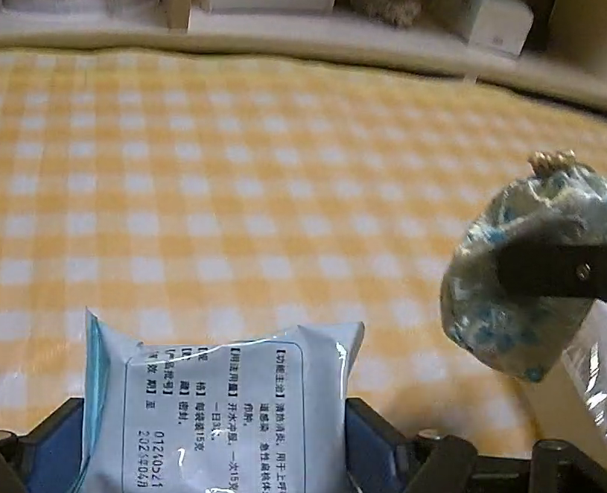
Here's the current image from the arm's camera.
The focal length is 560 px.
the point at (439, 78) camera distance - 65.0 cm
the point at (0, 202) camera distance - 31.9 cm
the point at (479, 7) camera distance - 68.5 cm
the point at (403, 191) camera distance - 44.4 cm
the point at (374, 382) camera distance - 30.6 cm
the point at (503, 63) camera distance - 69.6 cm
lens-to-point at (91, 188) distance - 35.2 cm
Euclidean distance the point at (503, 63) to the point at (479, 7) - 8.2 cm
